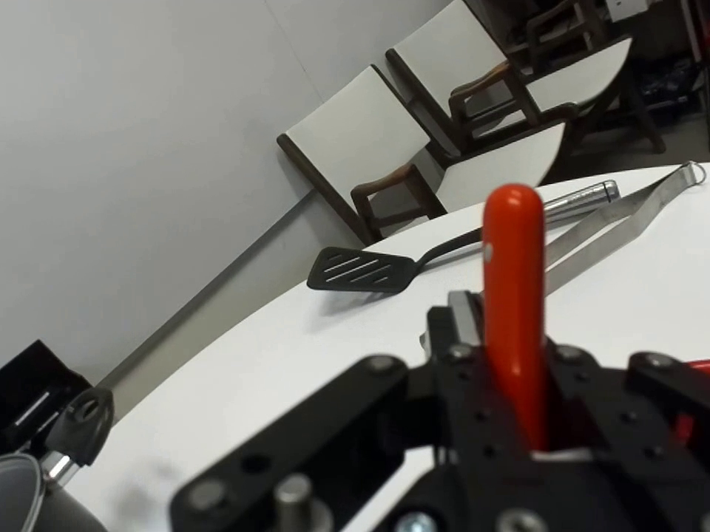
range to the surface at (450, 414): 9.8 centimeters
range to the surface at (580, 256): 43.6 centimeters
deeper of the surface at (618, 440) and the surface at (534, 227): the surface at (534, 227)
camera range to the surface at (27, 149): 118.9 centimeters
